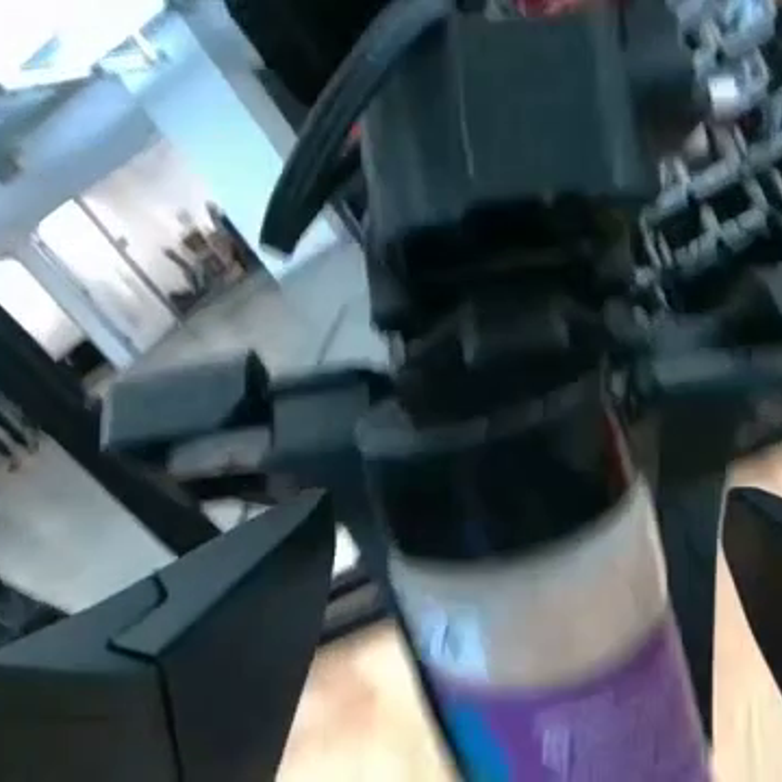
how far is the cup at x=552, y=631 away from the gripper tips
[mm] 18 millimeters.
